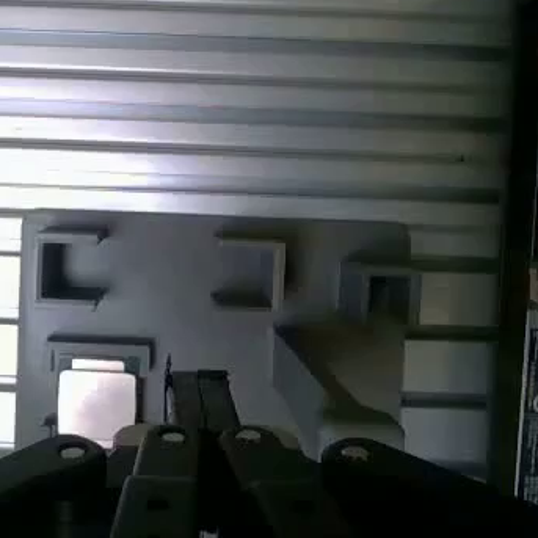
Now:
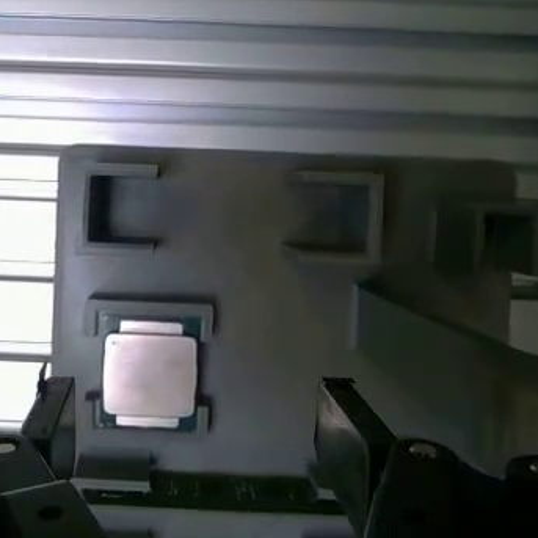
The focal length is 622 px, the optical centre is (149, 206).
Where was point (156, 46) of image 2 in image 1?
[106, 124]
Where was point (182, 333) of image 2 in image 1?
[124, 370]
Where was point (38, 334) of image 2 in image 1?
[6, 368]
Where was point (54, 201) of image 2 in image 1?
[18, 256]
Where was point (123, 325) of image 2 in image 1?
[74, 363]
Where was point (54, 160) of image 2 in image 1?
[18, 222]
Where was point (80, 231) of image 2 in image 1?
[36, 288]
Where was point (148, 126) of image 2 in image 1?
[100, 191]
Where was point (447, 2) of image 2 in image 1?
[354, 87]
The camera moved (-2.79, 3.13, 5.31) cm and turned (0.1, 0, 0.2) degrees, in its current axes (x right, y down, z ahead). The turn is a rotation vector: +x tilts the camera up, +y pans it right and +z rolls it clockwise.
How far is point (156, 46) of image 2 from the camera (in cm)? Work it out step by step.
Match in image 1: (106, 124)
Lens distortion: small
With the camera's turn undone = (106, 124) rotated by (-0.1, 0, -0.2) degrees = (106, 125)
Disparity in y = 125 - 46 = 79 px
Pixels from centre = 125 - 206 = -81 px
Depth = (focal length * move down - pixels from centre * move ahead) / disparity = (622 * 3.13 - (-81) * 5.31) / 79 = (1946.86 - (-430.11)) / 79 = 2376.97 / 79 = 30.1 cm
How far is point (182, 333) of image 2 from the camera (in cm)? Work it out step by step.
Match in image 1: (124, 370)
Lens distortion: small
With the camera's turn undone = (124, 370) rotated by (-0.1, 0, -0.2) degrees = (125, 371)
Disparity in x = 125 - 182 = -57 px
Pixels from centre = 125 - 149 = -24 px
Depth = (focal length * move right - pixels from centre * move ahead) / disparity = (622 * (-2.79) - (-24) * 5.31) / (-57) = (-1735.38 - (-127.44)) / (-57) = -1607.94 / (-57) = 28.2 cm
